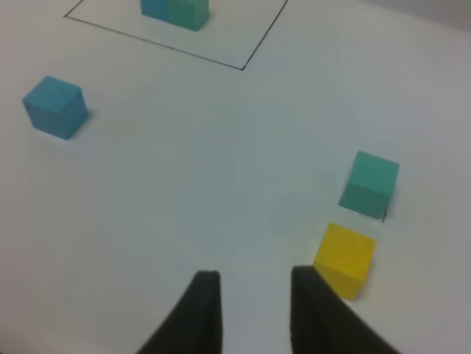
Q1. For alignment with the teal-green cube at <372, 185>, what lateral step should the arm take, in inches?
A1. Estimate: 5.0 inches to the right.

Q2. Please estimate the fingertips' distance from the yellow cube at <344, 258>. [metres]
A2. The yellow cube at <344, 258> is 0.257 metres away.

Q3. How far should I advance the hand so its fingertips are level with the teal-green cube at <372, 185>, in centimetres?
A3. Around 26.9 centimetres forward.

